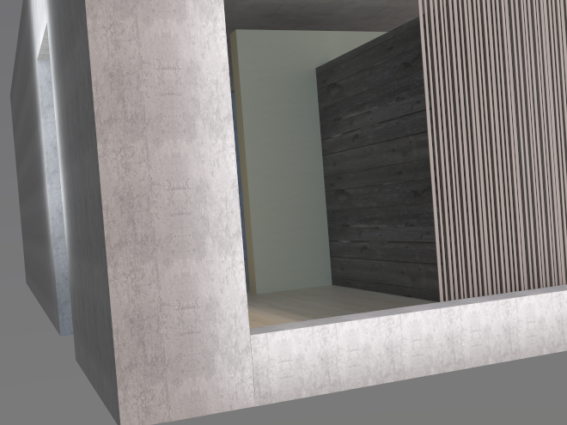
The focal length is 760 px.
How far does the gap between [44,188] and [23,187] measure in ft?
12.7

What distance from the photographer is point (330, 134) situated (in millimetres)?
7311

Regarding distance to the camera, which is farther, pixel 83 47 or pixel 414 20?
pixel 414 20

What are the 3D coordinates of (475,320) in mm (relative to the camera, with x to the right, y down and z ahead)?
(940, 530, 3703)

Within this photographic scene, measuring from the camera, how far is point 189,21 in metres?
3.22

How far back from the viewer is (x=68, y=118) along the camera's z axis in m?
4.03

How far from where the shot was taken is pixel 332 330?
11.3 feet

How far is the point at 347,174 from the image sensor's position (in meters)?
7.03

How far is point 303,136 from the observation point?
7.46 meters

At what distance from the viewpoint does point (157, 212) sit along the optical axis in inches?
124

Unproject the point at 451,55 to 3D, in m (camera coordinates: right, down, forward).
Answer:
(0.87, -0.82, 3.96)

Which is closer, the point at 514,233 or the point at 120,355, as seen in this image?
the point at 120,355

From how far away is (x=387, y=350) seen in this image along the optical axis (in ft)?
11.6

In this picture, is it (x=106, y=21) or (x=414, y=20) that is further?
(x=414, y=20)

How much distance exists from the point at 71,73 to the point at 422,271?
324 cm

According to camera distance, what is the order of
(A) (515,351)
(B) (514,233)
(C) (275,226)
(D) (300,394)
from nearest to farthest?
1. (D) (300,394)
2. (A) (515,351)
3. (B) (514,233)
4. (C) (275,226)

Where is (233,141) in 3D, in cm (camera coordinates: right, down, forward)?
(-22, -31, 328)

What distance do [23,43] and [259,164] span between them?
2.49m

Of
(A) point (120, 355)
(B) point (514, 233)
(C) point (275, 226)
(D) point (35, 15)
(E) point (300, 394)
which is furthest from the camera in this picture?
(C) point (275, 226)

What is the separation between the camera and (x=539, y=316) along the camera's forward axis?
12.6 ft

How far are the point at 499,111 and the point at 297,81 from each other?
3.63 metres

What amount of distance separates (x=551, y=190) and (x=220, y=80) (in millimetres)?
2023

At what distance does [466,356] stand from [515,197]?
936 millimetres
